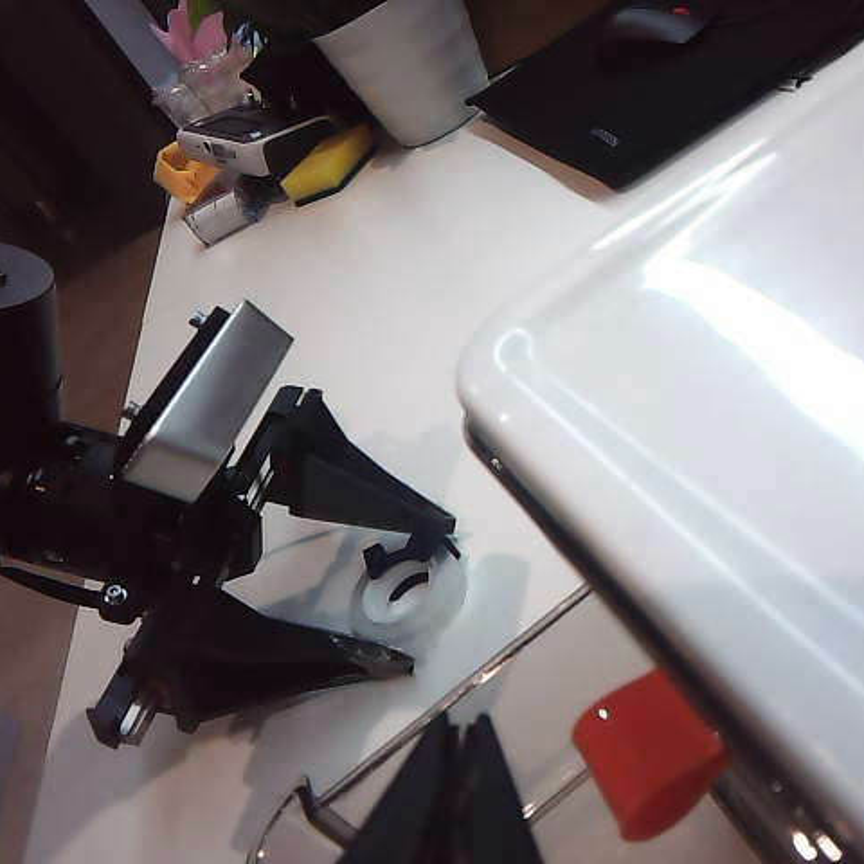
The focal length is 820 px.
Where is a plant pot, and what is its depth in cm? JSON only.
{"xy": [405, 54], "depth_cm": 80.6}
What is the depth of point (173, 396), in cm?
24.9
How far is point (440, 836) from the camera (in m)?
0.084
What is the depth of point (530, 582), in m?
0.324
